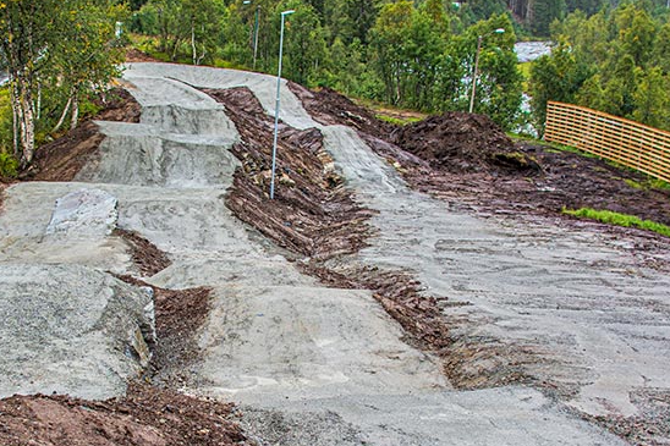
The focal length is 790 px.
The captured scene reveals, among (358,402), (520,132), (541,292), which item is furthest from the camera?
(520,132)

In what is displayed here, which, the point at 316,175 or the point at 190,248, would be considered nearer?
the point at 190,248

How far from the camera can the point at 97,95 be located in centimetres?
4315

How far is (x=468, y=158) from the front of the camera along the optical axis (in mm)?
53027

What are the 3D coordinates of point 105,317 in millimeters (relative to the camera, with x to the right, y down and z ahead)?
(-4850, 1981, 16153)

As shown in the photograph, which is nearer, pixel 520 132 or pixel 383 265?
pixel 383 265

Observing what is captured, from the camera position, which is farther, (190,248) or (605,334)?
(190,248)

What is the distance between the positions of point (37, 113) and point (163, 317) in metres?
22.8

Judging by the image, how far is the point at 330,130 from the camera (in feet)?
160

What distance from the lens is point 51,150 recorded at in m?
34.8

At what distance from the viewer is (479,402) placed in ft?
45.5

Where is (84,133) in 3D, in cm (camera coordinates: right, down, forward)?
(-1153, -410, 3578)

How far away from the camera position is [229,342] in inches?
660

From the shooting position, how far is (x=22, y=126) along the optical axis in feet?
109

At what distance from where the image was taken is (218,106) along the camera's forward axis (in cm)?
4448

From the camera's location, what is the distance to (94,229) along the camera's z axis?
78.7ft

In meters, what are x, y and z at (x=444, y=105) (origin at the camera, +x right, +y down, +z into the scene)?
(9.76, -10.56, 74.95)

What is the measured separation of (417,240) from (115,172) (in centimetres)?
1290

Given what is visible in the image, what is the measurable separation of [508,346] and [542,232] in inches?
626

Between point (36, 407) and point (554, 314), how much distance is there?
13.4 meters

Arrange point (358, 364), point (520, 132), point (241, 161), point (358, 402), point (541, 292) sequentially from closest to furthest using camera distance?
point (358, 402) → point (358, 364) → point (541, 292) → point (241, 161) → point (520, 132)

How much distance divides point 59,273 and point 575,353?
11.4 m

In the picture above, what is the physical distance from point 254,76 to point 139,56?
1217 cm
